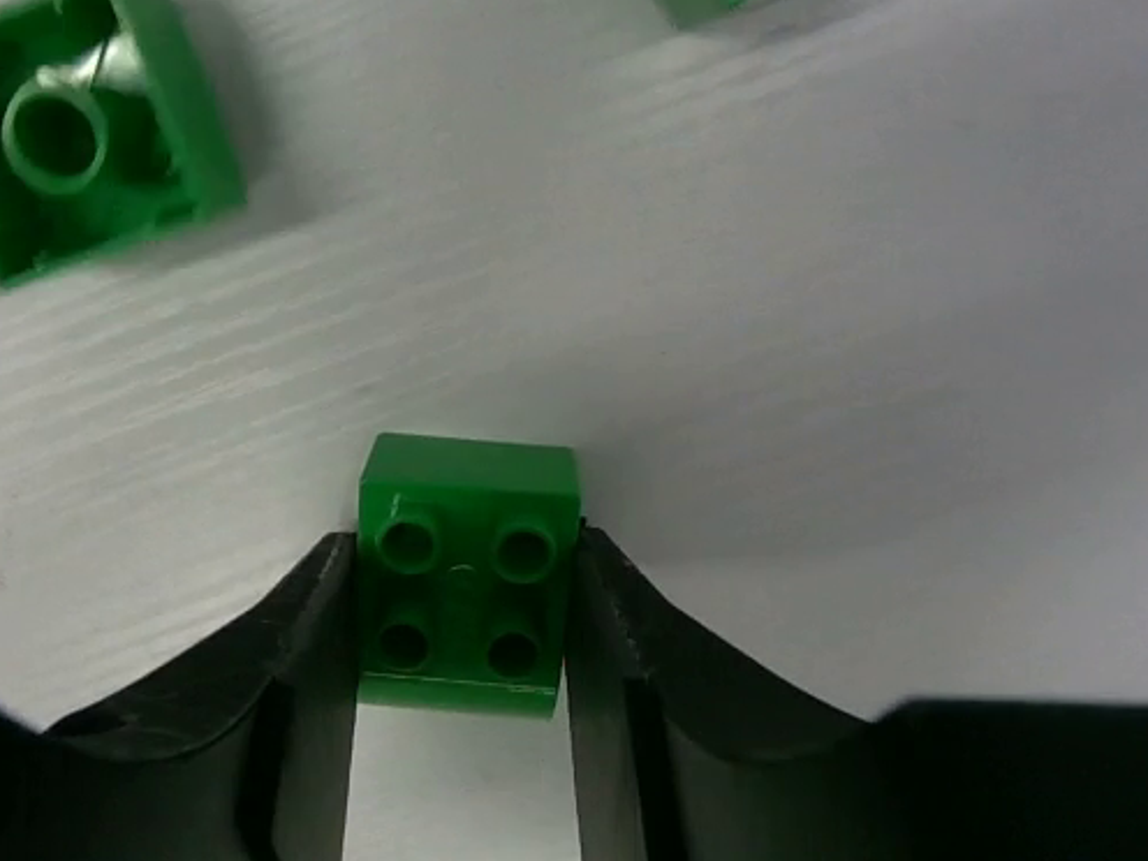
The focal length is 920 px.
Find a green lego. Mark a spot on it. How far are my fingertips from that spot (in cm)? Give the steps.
Where the fingertips would meet: pixel (462, 550), depth ~ 14.9 cm
Green lego: pixel (466, 623), depth ~ 13.0 cm
Ahead = object depth - fingertip depth = 13.0 - 14.9 = -1.9 cm
Right of the fingertips ~ 0.1 cm
Down from the fingertips ~ 0.8 cm
Straight-line distance = sqrt(ahead**2 + right**2 + down**2) = sqrt((-1.9)**2 + 0.1**2 + 0.8**2) = 2.1 cm
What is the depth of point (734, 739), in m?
0.07
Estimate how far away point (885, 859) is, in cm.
3.9
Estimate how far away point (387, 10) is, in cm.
12.5
